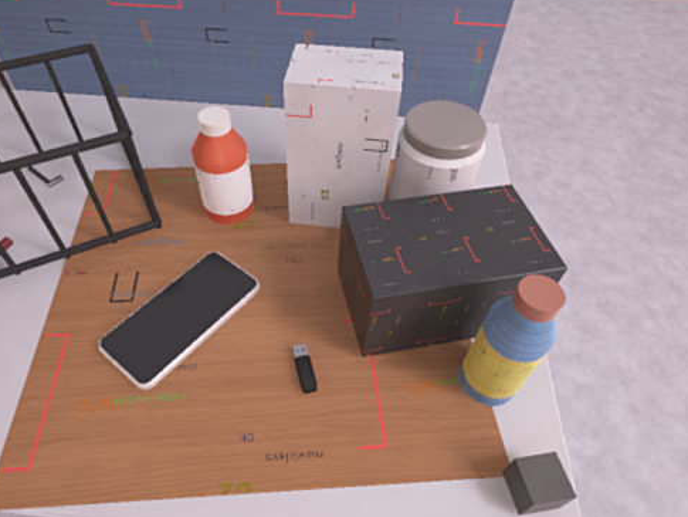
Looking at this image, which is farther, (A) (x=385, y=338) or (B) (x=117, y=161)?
(B) (x=117, y=161)

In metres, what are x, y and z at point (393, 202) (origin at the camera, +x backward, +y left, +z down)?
(-0.431, -0.043, -0.049)

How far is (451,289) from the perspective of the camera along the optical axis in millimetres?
379

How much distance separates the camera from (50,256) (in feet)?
1.552

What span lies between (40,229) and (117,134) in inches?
6.88

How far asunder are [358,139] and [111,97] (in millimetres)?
242

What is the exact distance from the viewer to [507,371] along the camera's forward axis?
367 mm

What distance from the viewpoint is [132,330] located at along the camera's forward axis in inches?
16.82

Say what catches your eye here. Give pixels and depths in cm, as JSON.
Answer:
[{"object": "bottle", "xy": [222, 168], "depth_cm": 46.8}, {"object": "box", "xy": [436, 264], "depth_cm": 38.8}, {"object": "jar", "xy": [437, 149], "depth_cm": 42.8}]

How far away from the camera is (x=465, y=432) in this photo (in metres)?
0.397

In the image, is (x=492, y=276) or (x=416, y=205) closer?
(x=492, y=276)

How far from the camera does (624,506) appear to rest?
117.7cm

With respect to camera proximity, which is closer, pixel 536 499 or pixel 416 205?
pixel 536 499

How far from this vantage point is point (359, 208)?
16.69 inches

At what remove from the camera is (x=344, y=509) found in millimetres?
354

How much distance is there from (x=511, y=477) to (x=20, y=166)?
46.2 cm

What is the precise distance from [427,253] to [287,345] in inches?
5.90

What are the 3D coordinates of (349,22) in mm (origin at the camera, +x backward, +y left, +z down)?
(-721, -8, -347)
